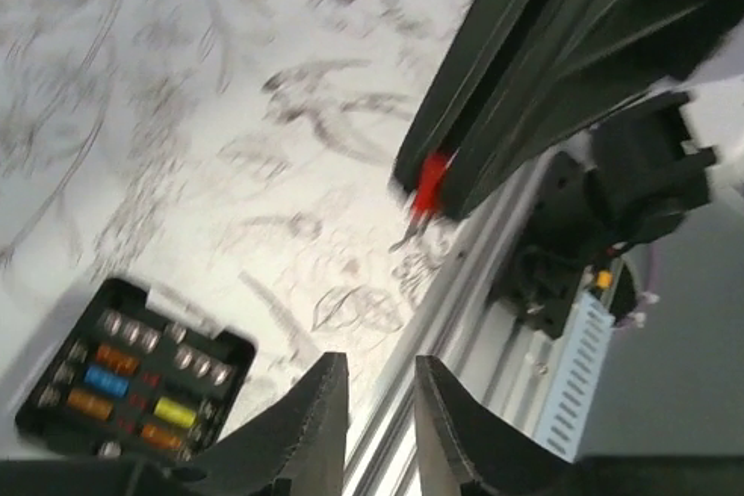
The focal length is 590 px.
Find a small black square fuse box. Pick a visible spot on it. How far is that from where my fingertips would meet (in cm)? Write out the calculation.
Where the fingertips would meet: pixel (361, 365), depth ≈ 15.0 cm
Small black square fuse box: pixel (136, 387), depth ≈ 29.0 cm
Ahead = object depth − fingertip depth = 29.0 − 15.0 = 14.0 cm
Right of the fingertips ≈ -11.6 cm
Down from the fingertips ≈ 2.8 cm
Straight-line distance = √(ahead² + right² + down²) = √(14.0² + (-11.6)² + 2.8²) = 18.4 cm
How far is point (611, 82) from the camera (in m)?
0.15
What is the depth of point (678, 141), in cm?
39.1
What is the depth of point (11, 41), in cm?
35.4
